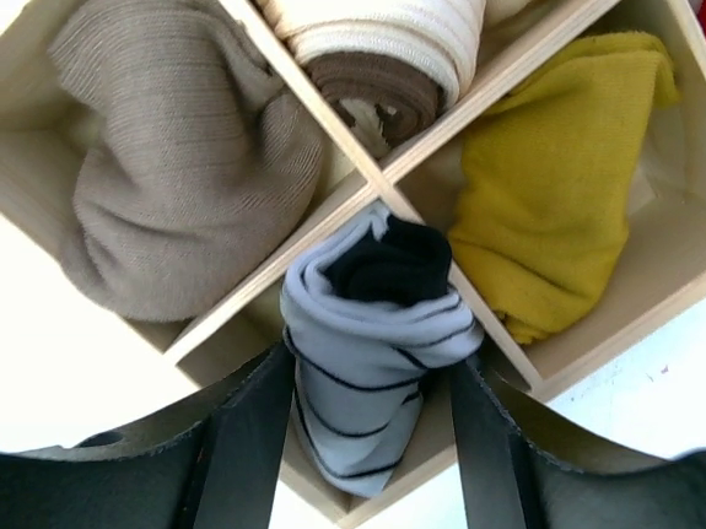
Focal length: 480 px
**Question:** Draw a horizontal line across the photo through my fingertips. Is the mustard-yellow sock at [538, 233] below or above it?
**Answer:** The mustard-yellow sock at [538, 233] appears above the fingertips in the photo.

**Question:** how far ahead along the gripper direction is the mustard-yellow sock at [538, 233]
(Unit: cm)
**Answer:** Roughly 1.3 centimetres ahead of the tips.

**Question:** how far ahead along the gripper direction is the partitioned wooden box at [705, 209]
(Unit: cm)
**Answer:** Roughly 2.6 centimetres ahead of the tips.

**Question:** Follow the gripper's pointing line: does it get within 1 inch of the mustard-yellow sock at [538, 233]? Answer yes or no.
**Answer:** No.

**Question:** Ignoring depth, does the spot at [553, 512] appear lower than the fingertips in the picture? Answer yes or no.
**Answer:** Yes.

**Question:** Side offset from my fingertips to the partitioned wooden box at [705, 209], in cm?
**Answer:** From here, 9.5 centimetres to the right.

